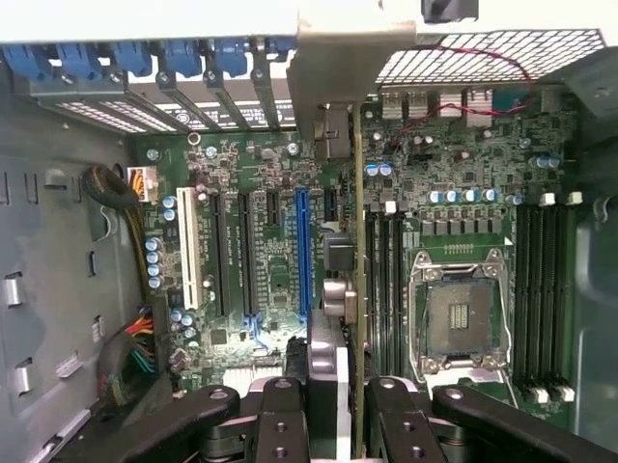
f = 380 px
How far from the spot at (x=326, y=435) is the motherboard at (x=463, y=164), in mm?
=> 227 millimeters.
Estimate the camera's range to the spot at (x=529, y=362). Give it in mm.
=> 289 millimeters.
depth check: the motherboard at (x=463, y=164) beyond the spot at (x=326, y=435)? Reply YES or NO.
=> YES.
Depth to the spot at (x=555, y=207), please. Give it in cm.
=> 27.3 centimeters.
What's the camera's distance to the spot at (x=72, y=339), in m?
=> 0.197 meters.
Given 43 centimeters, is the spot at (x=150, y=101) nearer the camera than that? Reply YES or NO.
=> YES.
